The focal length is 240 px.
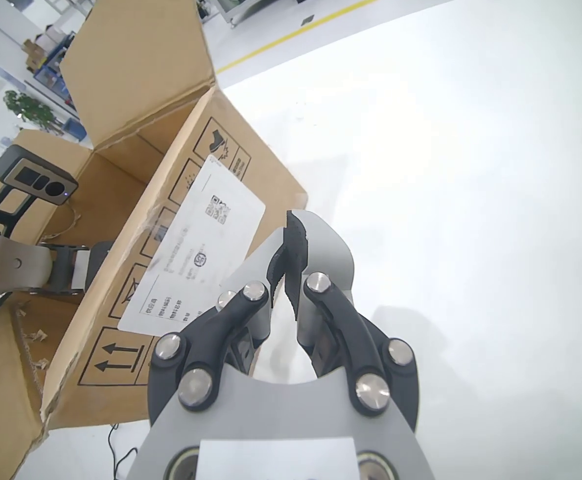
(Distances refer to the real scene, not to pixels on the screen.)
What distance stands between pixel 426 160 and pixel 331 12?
7.602 ft

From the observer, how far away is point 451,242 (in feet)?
0.621

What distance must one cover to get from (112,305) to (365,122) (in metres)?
0.313

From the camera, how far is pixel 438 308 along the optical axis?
0.580ft

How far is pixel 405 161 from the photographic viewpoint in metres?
0.240

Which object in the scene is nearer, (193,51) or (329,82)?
(193,51)

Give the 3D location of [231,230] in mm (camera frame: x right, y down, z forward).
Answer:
(-50, -8, 192)

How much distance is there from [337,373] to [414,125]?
0.278m

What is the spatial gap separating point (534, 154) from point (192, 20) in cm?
28.7

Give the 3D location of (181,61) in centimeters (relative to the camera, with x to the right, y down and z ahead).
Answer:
(-8.7, -14.0, 17.1)

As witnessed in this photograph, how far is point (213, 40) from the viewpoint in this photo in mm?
2953

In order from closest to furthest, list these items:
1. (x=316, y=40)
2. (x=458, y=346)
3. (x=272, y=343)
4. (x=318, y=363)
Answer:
(x=318, y=363), (x=458, y=346), (x=272, y=343), (x=316, y=40)

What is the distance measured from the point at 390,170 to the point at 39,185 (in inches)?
14.34

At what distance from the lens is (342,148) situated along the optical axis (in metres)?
0.291

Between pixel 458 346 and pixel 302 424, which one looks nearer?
pixel 302 424

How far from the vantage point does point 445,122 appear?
23.2 cm

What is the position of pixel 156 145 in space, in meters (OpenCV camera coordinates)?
(-0.160, -0.112, 0.266)

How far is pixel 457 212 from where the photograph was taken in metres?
0.195

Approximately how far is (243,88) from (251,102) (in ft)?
0.301

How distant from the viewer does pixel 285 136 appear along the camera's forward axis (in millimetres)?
360

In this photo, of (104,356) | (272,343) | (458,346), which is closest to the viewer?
(104,356)

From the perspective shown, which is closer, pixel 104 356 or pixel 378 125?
pixel 104 356

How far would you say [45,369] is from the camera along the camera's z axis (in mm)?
153
